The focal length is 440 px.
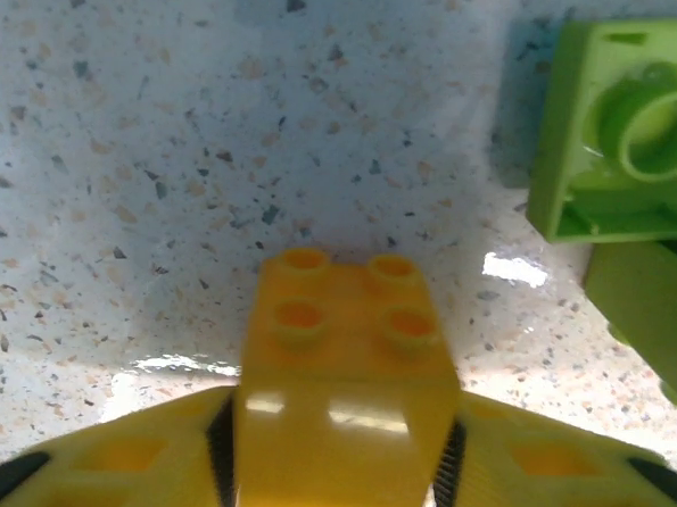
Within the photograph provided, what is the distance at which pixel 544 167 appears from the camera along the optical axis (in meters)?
0.071

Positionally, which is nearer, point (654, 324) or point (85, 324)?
point (654, 324)

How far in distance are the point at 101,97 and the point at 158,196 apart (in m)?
0.019

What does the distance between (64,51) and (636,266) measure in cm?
9.9

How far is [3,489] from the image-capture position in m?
0.054

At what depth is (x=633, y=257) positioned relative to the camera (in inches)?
2.96

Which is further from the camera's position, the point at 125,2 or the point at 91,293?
the point at 91,293

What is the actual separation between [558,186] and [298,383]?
0.159ft

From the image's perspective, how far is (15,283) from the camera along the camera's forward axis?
8.8cm

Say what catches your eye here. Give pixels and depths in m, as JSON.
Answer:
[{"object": "green brick", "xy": [620, 146], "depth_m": 0.065}, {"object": "yellow four-stud brick", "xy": [347, 362], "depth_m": 0.064}]

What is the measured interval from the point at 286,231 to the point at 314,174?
0.49 inches

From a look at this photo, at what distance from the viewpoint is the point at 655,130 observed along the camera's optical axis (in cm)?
6.8

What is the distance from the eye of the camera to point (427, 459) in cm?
7.0

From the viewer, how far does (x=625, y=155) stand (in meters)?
0.065

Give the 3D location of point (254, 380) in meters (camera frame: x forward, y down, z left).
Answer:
(0.063, 0.018, 0.012)

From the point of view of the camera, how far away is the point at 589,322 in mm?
97

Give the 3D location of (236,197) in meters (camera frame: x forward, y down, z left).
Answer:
(0.080, -0.010, 0.019)

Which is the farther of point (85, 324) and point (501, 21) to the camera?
point (85, 324)
